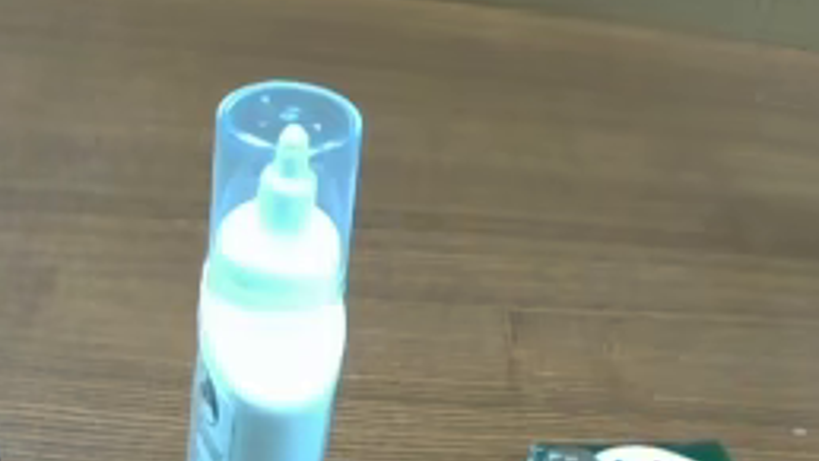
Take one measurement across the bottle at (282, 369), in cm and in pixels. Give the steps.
True span: about 2.9 cm
Opposite edges: (197, 363), (336, 374)
Span in pixels = sqrt((336 - 197)^2 + (374 - 363)^2) = 139 px
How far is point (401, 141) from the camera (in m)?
0.478
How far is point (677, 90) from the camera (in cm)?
58.3
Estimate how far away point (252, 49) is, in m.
0.526
